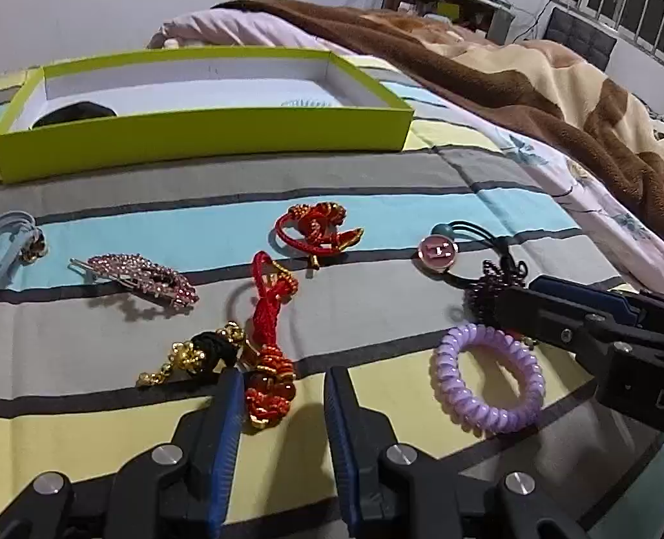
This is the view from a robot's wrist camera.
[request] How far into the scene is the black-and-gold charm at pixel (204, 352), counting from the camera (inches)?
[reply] approximately 4.9 in
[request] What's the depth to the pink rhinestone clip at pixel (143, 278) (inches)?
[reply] approximately 5.4 in
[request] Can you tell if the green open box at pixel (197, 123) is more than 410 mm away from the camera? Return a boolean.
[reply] false
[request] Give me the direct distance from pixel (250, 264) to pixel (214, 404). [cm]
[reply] approximately 8.6 cm
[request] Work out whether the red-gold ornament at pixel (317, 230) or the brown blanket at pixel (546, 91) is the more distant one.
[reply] the brown blanket
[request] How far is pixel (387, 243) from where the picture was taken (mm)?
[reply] approximately 203 mm
